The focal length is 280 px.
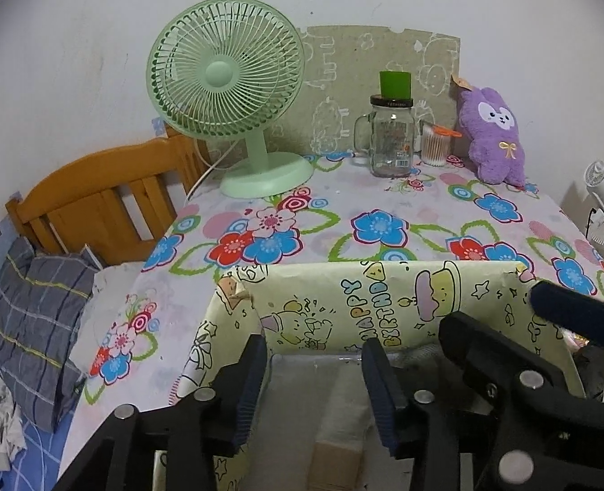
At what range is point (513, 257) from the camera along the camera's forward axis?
0.897ft

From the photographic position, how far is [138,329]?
0.256 meters

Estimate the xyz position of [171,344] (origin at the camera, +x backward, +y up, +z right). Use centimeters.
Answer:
(-23.8, -9.4, -12.9)

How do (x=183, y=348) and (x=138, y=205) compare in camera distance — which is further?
(x=138, y=205)

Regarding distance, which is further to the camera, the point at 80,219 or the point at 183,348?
the point at 80,219

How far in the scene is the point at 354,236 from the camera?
1.107ft

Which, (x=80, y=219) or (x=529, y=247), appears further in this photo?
(x=80, y=219)

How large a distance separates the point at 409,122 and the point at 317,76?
0.703ft

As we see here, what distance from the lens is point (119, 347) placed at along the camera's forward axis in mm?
238

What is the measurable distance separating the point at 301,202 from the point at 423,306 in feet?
0.948

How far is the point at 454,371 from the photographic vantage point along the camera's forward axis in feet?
0.552

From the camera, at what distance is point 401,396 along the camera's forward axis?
70 mm

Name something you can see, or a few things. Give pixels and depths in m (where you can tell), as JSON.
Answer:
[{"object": "green desk fan", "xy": [228, 87], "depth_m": 0.301}, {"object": "cotton-swab holder", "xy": [435, 146], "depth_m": 0.474}, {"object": "purple plush toy", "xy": [495, 136], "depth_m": 0.401}, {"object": "glass jar mug", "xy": [390, 141]}]

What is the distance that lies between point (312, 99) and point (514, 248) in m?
0.458

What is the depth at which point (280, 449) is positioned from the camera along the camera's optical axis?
0.495 feet

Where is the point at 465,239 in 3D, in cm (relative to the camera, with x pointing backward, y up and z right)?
(-31.2, 1.2, 20.8)

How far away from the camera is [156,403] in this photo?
18.8cm

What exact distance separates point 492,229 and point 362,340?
0.279 meters
